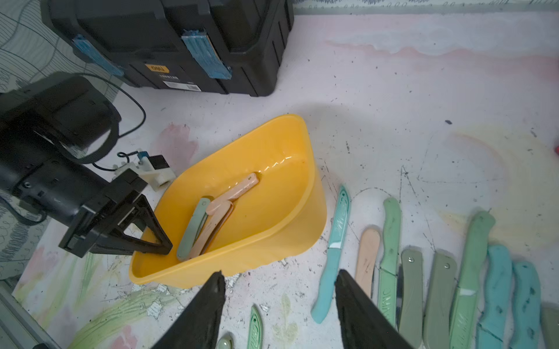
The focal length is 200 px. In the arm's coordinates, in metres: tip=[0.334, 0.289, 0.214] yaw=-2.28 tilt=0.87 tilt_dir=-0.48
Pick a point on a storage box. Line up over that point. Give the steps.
Storage box: at (287, 239)
Spot straight below the gripper: (312, 264)
Gap right in the picture: about -0.012 m
Gap up in the picture: about 0.024 m
Picture right, in the arm's axes = (cos(yaw), sin(yaw)) = (cos(-2.28), sin(-2.28)) = (-0.651, -0.759)
Picture up, in the arm's axes = (-sin(yaw), cos(yaw)) = (0.759, -0.651)
Move = gap right * picture right + gap up * picture up = -0.012 * (-0.651, -0.759) + 0.024 * (0.759, -0.651) = (0.026, -0.007) m
Target = tip + move = (0.334, 0.289) + (0.026, -0.007) = (0.360, 0.282) m
Length of the move = sqrt(0.026^2 + (-0.007)^2) = 0.027 m
Lined up already (within 0.02 m)? 0.027 >= 0.02, so no
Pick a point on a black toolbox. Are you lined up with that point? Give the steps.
Black toolbox: at (169, 45)
Spot straight below the gripper: (312, 264)
Gap right in the picture: about -0.190 m
Gap up in the picture: about 0.286 m
Picture right, in the arm's axes = (cos(yaw), sin(yaw)) = (cos(-2.28), sin(-2.28)) = (-0.651, -0.759)
Picture up, in the arm's axes = (-sin(yaw), cos(yaw)) = (0.759, -0.651)
Move = gap right * picture right + gap up * picture up = -0.190 * (-0.651, -0.759) + 0.286 * (0.759, -0.651) = (0.341, -0.042) m
Target = tip + move = (0.334, 0.289) + (0.341, -0.042) = (0.675, 0.247) m
Length of the move = sqrt(0.341^2 + (-0.042)^2) = 0.344 m
Lined up (within 0.02 m)? 0.344 >= 0.02, so no
